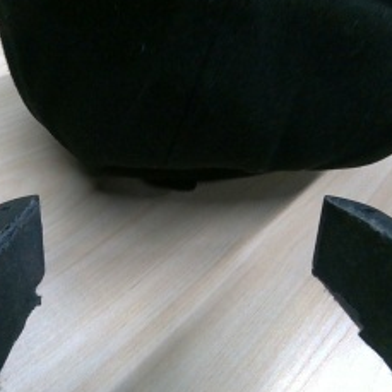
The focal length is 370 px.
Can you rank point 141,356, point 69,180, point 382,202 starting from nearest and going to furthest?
1. point 141,356
2. point 69,180
3. point 382,202

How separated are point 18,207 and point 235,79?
0.082 meters

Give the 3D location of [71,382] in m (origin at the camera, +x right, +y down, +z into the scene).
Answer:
(-0.049, 0.074, 0.141)

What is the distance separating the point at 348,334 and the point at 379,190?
115 millimetres

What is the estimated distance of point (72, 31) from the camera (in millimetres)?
120

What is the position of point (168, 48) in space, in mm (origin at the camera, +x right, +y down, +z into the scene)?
(-9, -48, 121)

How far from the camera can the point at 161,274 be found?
18.2 centimetres

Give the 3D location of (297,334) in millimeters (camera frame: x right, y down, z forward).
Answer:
(46, 64, 180)

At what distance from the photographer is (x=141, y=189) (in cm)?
21.5

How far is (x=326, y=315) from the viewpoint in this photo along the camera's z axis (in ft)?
0.623

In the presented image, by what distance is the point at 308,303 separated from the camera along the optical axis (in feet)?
0.631

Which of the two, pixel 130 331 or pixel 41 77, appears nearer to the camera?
pixel 41 77

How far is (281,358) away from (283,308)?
0.024 meters

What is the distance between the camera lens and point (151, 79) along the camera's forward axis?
128mm

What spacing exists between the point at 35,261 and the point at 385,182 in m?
0.250

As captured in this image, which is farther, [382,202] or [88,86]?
[382,202]

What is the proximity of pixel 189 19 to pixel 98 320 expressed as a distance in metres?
0.125

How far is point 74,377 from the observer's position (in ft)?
0.467

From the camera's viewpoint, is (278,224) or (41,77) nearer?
(41,77)

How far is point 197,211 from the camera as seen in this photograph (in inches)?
8.44

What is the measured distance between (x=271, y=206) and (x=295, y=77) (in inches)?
4.30

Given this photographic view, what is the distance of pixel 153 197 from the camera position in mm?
213

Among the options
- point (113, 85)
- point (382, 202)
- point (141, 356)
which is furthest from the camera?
point (382, 202)
